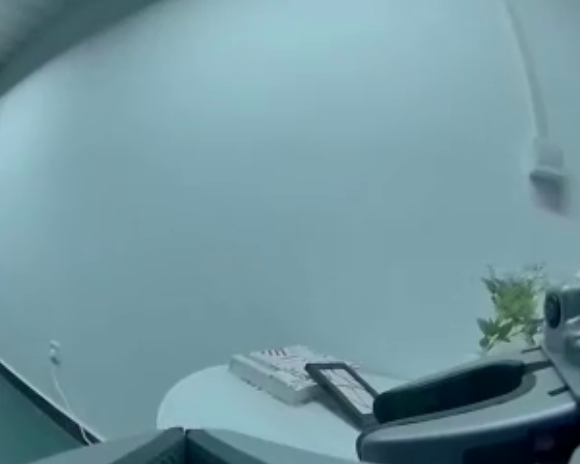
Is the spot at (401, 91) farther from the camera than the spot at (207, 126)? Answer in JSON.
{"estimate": false}
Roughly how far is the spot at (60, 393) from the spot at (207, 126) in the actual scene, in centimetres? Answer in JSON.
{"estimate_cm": 140.6}
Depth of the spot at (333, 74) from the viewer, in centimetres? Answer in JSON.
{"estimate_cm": 89.3}
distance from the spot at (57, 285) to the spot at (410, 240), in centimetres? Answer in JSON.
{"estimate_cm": 143.7}
